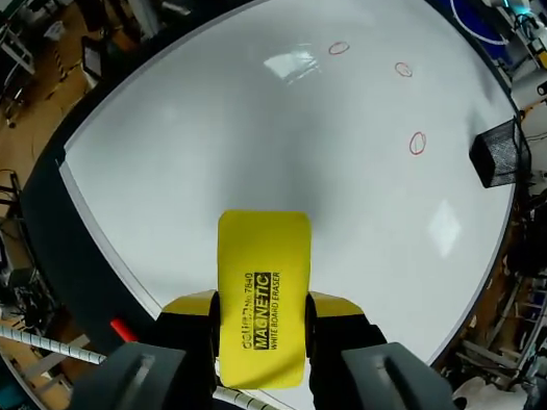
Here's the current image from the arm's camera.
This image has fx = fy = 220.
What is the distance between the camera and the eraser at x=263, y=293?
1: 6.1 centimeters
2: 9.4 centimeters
2
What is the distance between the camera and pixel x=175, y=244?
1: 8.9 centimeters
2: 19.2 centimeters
2
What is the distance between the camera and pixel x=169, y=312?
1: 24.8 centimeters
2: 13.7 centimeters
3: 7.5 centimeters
3
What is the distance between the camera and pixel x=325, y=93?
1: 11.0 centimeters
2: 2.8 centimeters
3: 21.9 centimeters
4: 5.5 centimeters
3
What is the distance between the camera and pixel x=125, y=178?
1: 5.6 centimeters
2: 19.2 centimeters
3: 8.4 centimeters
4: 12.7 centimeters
2
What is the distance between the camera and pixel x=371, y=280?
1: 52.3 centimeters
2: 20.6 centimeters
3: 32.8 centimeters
2
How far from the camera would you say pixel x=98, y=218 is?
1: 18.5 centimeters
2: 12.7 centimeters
1
